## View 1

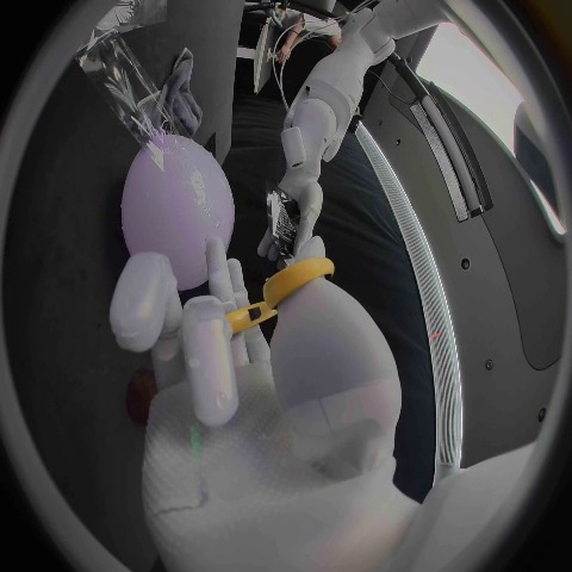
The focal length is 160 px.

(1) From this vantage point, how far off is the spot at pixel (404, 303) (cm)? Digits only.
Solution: 106.6
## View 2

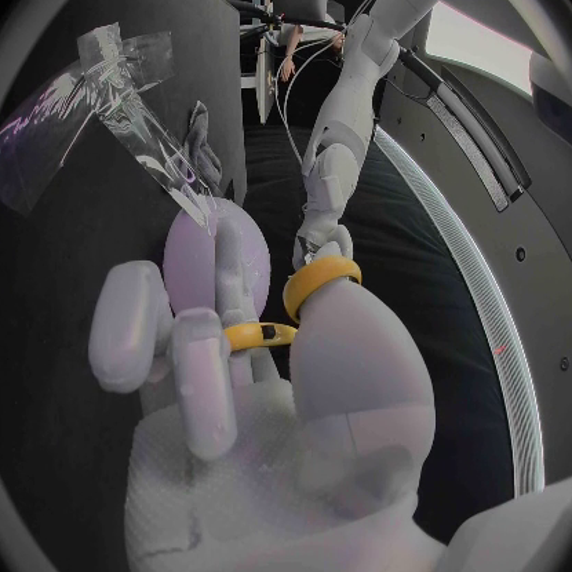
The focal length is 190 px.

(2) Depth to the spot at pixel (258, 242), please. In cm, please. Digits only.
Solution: 24.8
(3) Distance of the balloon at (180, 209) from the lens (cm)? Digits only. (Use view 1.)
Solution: 13.7
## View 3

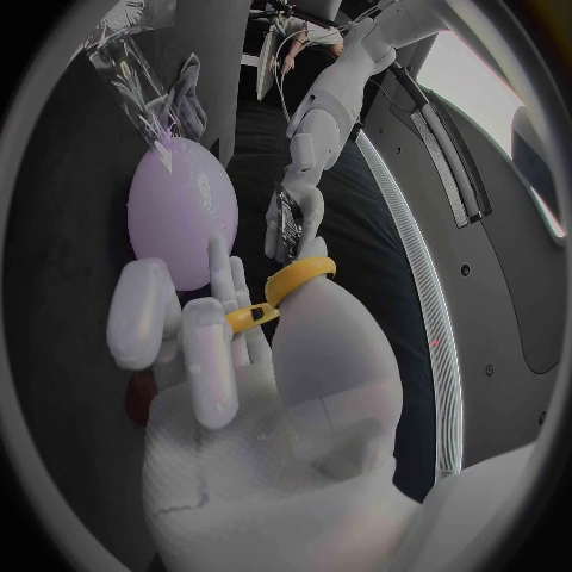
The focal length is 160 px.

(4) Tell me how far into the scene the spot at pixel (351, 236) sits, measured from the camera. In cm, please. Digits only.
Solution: 117.2
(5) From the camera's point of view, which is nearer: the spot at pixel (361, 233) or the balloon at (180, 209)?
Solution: balloon at (180, 209)
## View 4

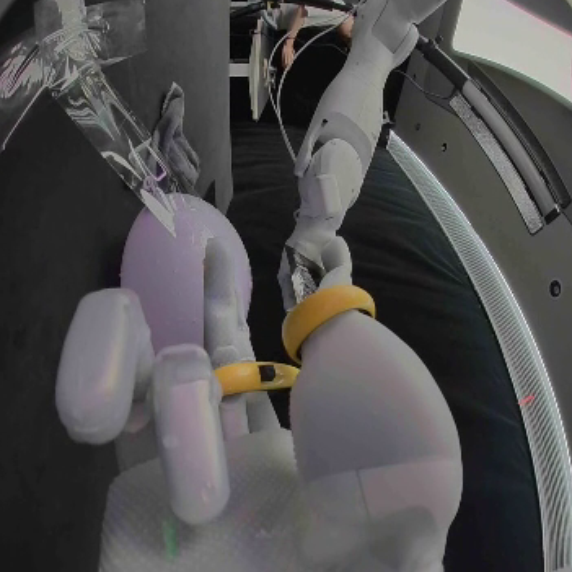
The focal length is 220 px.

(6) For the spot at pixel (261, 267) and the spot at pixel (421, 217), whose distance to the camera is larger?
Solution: spot at pixel (421, 217)
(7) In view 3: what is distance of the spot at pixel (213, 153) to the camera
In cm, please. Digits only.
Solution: 41.9
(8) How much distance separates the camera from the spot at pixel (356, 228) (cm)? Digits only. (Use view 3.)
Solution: 122.8
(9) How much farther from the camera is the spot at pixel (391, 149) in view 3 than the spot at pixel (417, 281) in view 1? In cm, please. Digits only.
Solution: 30.2
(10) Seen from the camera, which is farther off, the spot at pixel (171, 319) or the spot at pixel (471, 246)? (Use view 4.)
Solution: spot at pixel (471, 246)
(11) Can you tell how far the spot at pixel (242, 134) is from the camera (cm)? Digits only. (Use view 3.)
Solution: 132.5
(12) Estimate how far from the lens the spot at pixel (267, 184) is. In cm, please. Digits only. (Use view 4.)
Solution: 153.1
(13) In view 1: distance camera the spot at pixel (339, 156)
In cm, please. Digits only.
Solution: 154.8
